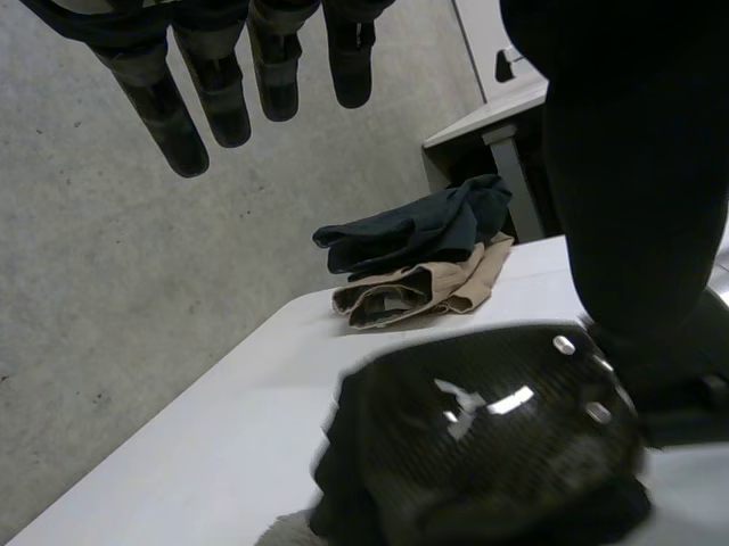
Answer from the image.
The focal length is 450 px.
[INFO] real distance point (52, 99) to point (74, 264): 10 inches
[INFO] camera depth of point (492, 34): 88 inches
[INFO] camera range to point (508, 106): 66 inches
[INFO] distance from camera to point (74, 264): 25 inches
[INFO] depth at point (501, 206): 26 inches
